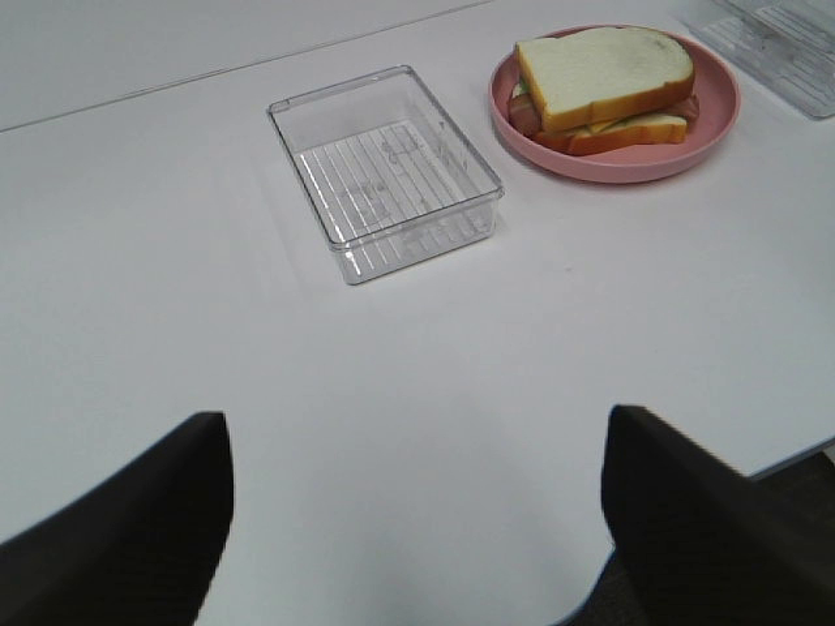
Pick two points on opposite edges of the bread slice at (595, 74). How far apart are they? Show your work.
Actual span: about 13.5 cm
Endpoints: (529, 88), (689, 56)
Span in the image = sqrt((689 - 529)^2 + (88 - 56)^2) = 163 px
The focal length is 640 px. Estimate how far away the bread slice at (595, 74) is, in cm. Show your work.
Depth = focal length * actual span / span in the image = 640 * 13.5 / 163 = 53.0 cm
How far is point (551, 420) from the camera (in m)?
0.394
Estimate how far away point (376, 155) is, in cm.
57.2
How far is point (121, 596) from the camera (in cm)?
7.8
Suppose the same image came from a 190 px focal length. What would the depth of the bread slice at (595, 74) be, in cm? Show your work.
Depth = focal length * actual span / span in the image = 190 * 13.5 / 163 = 15.7 cm
